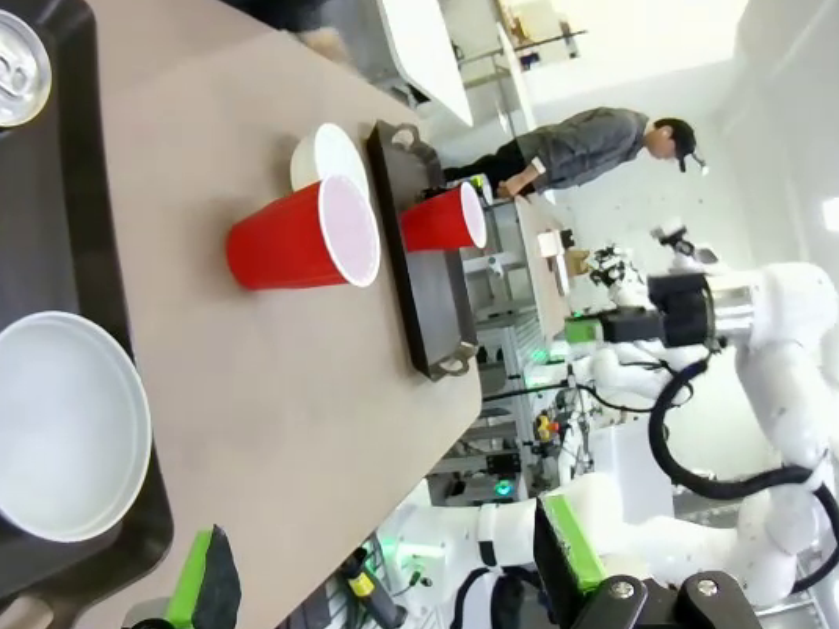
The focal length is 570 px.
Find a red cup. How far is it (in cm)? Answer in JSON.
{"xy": [314, 239], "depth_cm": 42.0}
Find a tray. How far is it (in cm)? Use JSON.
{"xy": [18, 243], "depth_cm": 30.1}
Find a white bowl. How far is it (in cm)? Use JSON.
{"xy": [55, 424], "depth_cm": 29.6}
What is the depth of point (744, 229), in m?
3.510
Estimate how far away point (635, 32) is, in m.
3.380
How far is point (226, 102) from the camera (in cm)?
53.3
